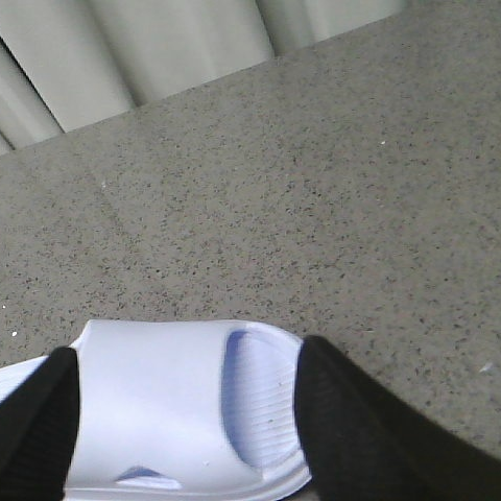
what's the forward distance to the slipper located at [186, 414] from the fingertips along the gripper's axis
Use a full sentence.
Only counting the approach direction, the slipper located at [186, 414] is forward of the fingertip plane by 9.4 centimeters.

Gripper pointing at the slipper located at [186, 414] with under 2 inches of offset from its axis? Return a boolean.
False

